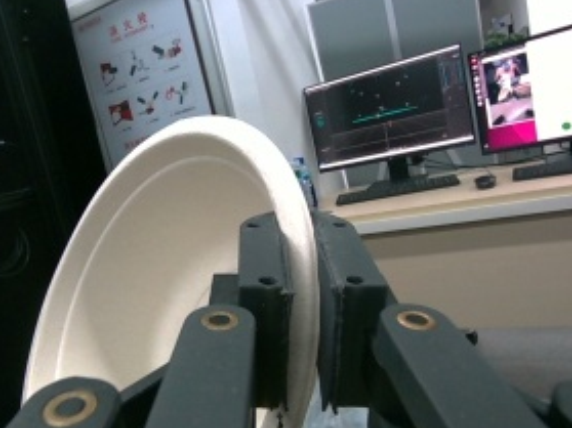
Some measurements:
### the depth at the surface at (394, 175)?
1.88 m

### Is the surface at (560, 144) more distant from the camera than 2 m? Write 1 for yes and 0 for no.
0

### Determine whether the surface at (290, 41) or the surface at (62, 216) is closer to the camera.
the surface at (62, 216)

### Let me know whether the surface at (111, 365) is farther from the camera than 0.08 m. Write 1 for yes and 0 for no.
1

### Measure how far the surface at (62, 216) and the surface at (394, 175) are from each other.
1.31 m

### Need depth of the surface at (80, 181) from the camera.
1.62 m

